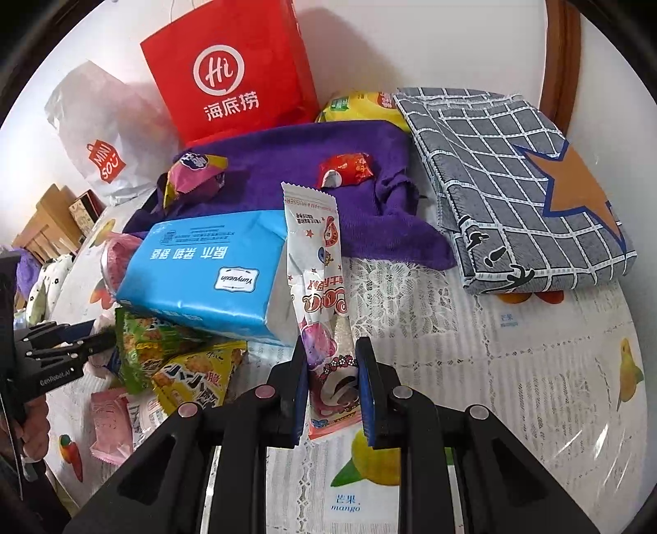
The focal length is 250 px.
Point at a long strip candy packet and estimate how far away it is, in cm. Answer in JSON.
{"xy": [315, 279], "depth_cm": 9.7}
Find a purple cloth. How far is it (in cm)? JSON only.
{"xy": [380, 225], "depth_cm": 18.1}
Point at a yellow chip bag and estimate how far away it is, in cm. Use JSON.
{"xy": [197, 377], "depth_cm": 12.9}
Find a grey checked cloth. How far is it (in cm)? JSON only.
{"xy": [471, 138], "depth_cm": 25.3}
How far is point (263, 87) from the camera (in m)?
0.261
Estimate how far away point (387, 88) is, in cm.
34.3
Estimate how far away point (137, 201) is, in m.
0.357
